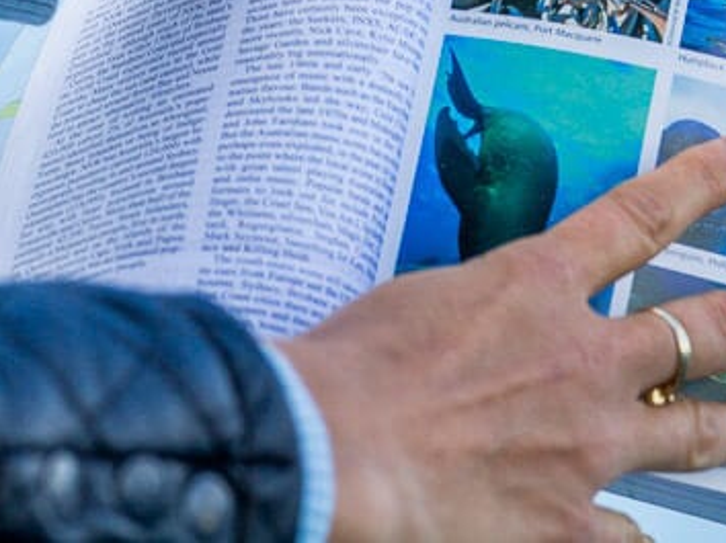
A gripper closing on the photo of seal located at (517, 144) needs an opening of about 0.051 m.
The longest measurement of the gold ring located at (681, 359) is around 0.020 m.
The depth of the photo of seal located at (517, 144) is 0.673 m.
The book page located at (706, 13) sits 0.682 m from the camera.
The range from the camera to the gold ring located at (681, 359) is 0.622 m.
